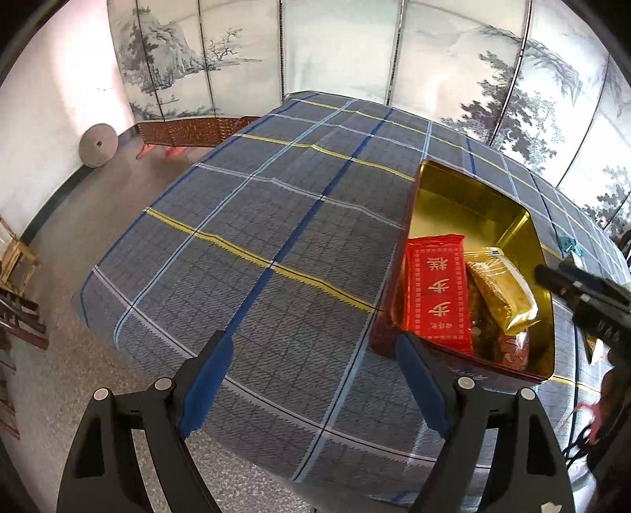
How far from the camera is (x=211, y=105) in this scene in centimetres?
111.6

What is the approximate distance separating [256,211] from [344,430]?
234mm

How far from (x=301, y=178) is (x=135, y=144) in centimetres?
260.9

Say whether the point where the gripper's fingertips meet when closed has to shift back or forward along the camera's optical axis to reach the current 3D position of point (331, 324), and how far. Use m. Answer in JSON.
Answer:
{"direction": "forward", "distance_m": 0.065}

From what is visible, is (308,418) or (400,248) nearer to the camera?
(308,418)

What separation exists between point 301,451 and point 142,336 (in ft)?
0.551

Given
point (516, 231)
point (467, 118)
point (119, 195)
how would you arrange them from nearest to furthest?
point (516, 231), point (467, 118), point (119, 195)

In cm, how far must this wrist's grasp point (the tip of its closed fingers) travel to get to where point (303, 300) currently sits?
7.7

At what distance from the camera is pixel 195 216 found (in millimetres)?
261

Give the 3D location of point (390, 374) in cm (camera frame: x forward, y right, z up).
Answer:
(17.1, 6.0, -8.3)

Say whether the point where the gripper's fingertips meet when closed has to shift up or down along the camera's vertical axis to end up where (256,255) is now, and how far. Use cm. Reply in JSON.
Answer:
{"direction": "up", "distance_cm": 4.7}

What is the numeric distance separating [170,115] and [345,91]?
4.026ft

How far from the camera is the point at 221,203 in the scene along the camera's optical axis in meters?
0.273

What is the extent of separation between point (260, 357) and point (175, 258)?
14.1 centimetres

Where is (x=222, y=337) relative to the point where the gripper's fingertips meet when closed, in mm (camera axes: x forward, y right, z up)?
(-33, -40, 5)

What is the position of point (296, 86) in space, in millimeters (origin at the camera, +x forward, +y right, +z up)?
(904, -85, 854)

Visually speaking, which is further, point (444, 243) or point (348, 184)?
point (348, 184)

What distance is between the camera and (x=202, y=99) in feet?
3.567

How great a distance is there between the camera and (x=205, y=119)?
121.0 cm

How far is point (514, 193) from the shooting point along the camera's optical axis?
0.334m

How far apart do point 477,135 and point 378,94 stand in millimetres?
470

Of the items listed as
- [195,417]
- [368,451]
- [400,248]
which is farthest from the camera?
[400,248]

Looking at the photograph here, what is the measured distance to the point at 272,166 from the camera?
318mm

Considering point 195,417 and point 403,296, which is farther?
point 403,296

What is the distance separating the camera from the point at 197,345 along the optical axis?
179 millimetres

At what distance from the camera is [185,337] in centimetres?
18.1

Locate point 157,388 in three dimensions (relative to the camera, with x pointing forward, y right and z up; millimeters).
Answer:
(63, -54, -41)
